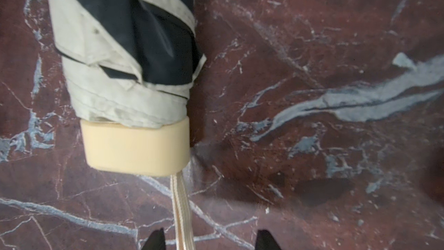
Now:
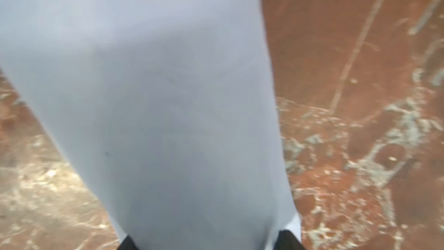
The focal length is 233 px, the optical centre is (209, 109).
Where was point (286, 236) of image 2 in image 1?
on the gripper
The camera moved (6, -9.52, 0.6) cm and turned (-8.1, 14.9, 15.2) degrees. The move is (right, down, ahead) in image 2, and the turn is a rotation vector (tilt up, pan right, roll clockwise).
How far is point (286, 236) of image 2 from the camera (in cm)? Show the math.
In image 1: it moves with the camera, so can't triangulate
Estimated depth: about 8.8 cm
